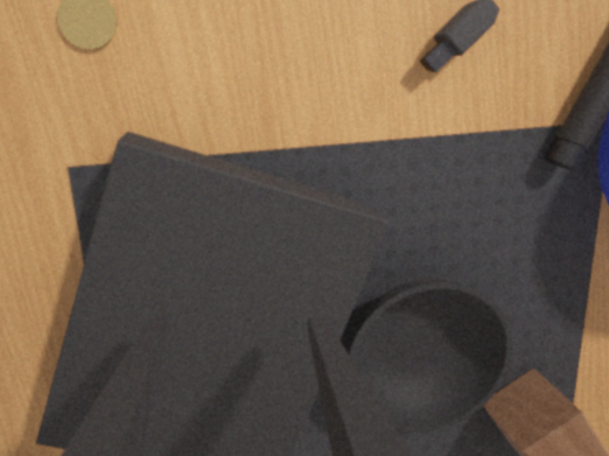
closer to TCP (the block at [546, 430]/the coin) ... The coin
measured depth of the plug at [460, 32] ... 7.3 inches
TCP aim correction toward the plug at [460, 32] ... 3.7 inches to the right / 4.2 inches up
